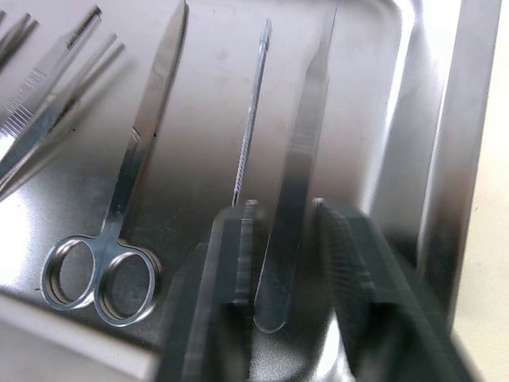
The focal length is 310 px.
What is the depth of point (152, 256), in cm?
10.8
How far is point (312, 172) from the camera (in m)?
0.110
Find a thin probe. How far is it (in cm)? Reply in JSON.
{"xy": [249, 119], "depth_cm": 12.1}
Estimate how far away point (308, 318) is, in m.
0.094
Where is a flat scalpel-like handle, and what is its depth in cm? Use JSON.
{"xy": [298, 182], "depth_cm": 10.9}
